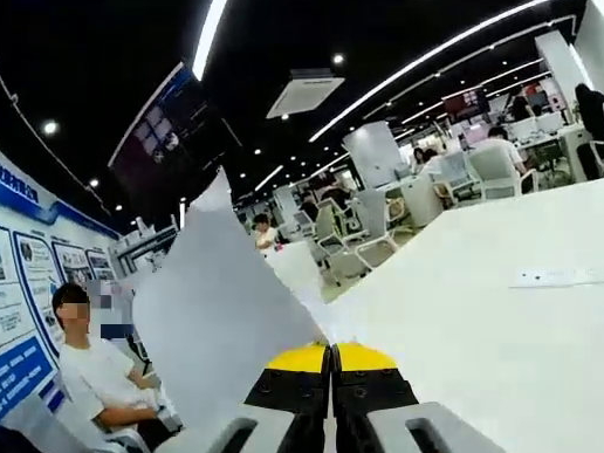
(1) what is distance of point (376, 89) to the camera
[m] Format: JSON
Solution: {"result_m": 3.934}
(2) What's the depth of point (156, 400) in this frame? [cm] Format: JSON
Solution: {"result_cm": 23.8}
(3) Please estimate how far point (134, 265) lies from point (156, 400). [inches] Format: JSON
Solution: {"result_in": 227.5}
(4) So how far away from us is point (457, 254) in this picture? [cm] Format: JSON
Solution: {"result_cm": 55.6}
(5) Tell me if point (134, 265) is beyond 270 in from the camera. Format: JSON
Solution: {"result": false}
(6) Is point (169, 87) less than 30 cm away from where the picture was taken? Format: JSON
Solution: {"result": false}
